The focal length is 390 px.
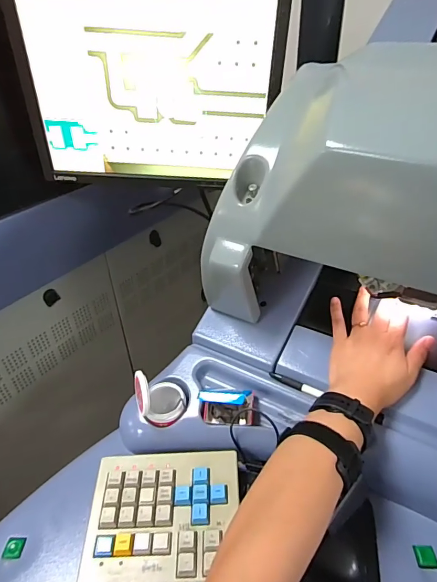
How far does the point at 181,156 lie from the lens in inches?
25.05

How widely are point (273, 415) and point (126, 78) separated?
0.507 m

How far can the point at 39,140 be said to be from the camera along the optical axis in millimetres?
625

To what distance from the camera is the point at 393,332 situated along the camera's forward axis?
454 mm

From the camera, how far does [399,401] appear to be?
0.431m

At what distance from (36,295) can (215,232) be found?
54.0cm

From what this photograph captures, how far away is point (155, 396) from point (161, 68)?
1.483ft

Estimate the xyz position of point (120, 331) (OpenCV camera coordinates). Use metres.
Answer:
(-0.271, 0.113, 1.084)

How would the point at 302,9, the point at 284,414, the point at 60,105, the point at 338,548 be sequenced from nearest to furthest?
the point at 338,548 → the point at 284,414 → the point at 60,105 → the point at 302,9

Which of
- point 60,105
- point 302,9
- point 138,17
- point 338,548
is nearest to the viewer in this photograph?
point 338,548

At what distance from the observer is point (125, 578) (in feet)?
1.178

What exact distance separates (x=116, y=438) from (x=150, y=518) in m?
0.134

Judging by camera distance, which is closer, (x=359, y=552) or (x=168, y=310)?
(x=359, y=552)

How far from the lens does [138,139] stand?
0.623 meters

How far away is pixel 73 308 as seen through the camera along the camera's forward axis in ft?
3.066

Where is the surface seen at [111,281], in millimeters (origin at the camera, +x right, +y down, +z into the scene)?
(-273, -24, 1004)

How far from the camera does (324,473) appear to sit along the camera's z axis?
0.324 metres

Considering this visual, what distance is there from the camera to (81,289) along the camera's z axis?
3.072 feet

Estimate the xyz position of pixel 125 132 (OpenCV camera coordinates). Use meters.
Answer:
(-0.145, -0.245, 0.616)

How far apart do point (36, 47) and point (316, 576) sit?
72.7cm

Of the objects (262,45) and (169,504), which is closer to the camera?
(169,504)

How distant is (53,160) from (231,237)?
0.379 meters

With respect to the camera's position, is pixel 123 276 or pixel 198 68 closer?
pixel 198 68
